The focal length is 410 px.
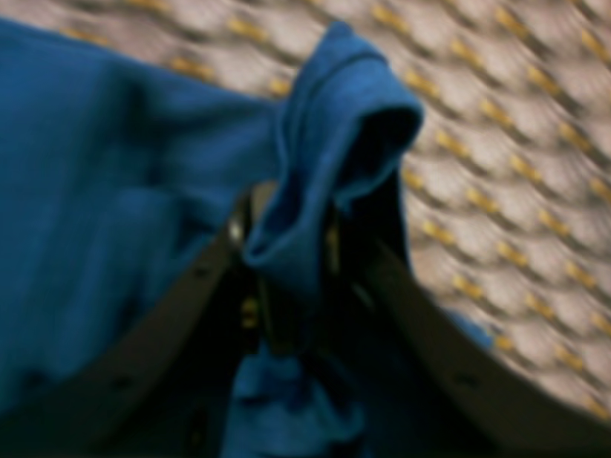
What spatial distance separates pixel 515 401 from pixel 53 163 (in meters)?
0.139

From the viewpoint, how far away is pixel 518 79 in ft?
0.601

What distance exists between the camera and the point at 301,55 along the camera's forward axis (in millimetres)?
162

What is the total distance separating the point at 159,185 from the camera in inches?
5.53

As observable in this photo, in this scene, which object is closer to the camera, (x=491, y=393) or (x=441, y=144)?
(x=491, y=393)

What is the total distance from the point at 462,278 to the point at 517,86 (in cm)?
8.8

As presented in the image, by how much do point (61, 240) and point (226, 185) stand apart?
0.056m

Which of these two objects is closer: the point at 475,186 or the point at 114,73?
the point at 114,73

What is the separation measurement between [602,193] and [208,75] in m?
0.184

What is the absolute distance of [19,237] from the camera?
5.02 inches

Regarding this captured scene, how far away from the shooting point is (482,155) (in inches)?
7.12

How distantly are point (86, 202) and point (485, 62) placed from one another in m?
0.169

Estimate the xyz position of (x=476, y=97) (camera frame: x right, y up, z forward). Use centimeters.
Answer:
(7.4, 5.7, 18.0)

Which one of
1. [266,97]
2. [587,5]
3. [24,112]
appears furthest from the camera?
[587,5]

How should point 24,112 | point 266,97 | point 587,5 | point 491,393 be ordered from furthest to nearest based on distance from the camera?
point 587,5, point 266,97, point 24,112, point 491,393

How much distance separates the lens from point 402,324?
0.069 m

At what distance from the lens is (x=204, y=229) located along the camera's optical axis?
140 mm

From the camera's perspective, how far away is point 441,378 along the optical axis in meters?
0.058

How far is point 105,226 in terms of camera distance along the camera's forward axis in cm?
13.4

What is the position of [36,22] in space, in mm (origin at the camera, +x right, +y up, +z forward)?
(-94, 72, 142)

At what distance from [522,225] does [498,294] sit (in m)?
0.033

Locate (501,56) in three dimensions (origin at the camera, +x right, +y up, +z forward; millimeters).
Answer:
(85, 75, 181)

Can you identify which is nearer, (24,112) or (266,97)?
(24,112)
